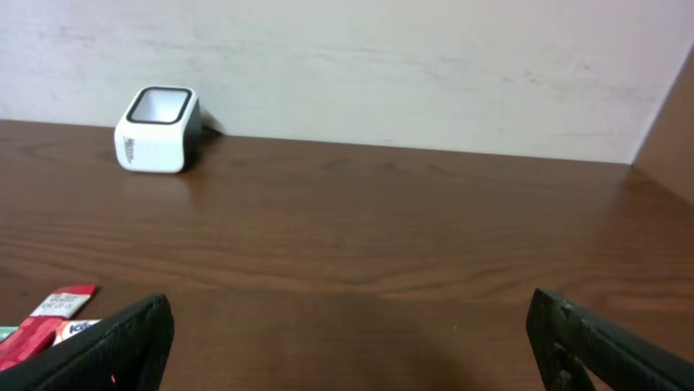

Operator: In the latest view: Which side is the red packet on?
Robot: left
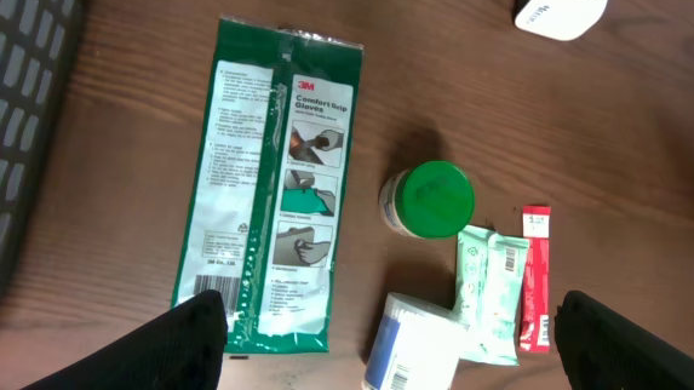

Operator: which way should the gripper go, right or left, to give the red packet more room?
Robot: left
